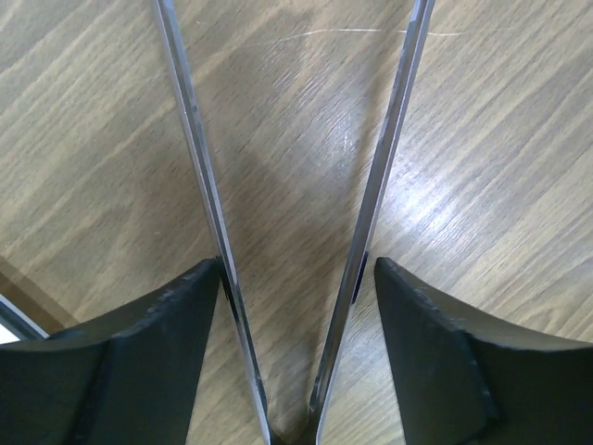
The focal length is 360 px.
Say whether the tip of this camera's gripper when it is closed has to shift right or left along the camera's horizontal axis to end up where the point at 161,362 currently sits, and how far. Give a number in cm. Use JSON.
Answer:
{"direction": "left", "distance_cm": 3.4}

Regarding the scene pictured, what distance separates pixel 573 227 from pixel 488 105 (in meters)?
0.069

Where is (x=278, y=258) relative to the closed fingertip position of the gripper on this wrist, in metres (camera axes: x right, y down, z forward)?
(-0.007, -0.004, 0.006)

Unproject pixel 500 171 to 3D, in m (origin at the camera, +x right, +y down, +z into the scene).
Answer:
(0.088, -0.024, 0.157)

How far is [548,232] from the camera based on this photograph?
0.162m

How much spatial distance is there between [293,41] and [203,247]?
0.091 m

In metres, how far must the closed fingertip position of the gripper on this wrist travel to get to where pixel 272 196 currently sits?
0.031

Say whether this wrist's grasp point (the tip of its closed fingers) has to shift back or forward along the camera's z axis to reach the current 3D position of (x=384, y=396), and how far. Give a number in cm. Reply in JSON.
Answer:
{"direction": "forward", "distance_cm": 1.9}

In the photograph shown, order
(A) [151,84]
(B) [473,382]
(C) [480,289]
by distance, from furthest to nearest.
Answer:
(C) [480,289]
(A) [151,84]
(B) [473,382]

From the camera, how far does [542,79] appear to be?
5.99 inches

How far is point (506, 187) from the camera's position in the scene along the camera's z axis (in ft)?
0.518

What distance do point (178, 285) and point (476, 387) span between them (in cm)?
8.6

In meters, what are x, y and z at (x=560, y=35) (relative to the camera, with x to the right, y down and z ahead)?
(0.109, -0.079, 0.150)

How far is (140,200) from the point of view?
0.148m

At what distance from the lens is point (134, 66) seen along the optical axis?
0.141 meters

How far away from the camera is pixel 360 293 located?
160mm

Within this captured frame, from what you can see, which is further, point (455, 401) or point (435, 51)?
point (435, 51)

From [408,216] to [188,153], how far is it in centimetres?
9.6

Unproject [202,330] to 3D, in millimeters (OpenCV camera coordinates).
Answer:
(-35, 38, 129)

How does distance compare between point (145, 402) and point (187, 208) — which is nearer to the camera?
point (145, 402)

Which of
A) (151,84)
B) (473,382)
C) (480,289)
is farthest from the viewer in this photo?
(480,289)

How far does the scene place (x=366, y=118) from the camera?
0.149 metres

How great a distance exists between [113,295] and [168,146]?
2.66 inches

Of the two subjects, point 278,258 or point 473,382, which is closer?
point 473,382

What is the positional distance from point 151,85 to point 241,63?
0.120ft

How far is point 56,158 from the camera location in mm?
144

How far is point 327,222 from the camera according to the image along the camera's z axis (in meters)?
0.155
